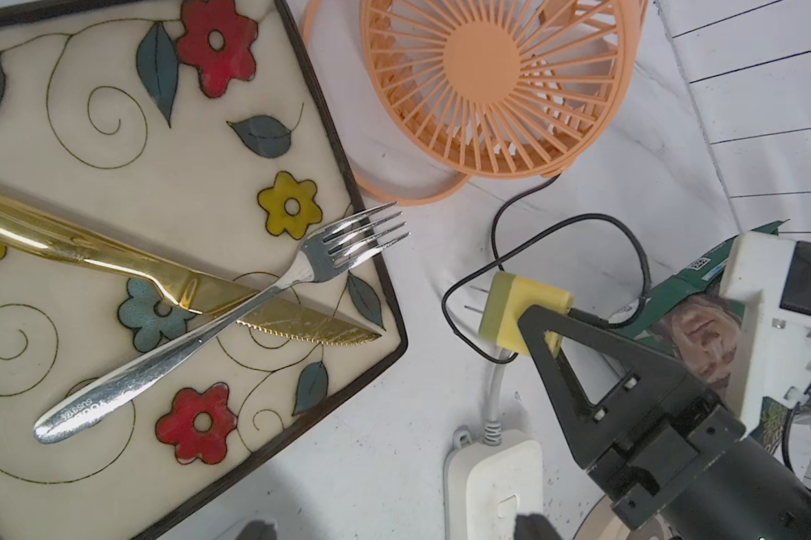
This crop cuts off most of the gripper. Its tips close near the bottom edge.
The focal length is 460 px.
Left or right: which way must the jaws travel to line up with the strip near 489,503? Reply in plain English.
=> For the strip near 489,503, it's right.
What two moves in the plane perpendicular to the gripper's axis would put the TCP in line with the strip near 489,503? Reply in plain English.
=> It's 92mm right and 210mm down.
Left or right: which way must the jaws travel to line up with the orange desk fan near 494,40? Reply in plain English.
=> For the orange desk fan near 494,40, it's right.
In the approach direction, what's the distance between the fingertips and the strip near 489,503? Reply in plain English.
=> Roughly 171mm.
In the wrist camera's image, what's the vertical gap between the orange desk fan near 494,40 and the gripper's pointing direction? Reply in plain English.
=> Moving 82mm up aligns it.
